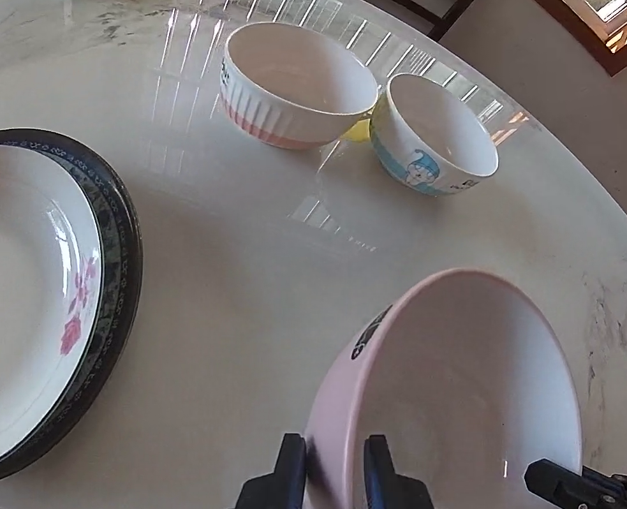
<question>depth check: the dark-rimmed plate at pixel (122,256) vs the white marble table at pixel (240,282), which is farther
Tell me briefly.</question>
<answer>Probably the white marble table.</answer>
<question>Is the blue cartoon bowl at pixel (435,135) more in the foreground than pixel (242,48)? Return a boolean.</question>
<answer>False</answer>
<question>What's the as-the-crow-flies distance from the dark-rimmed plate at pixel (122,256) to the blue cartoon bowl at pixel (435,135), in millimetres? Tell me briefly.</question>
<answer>Roughly 293mm.</answer>
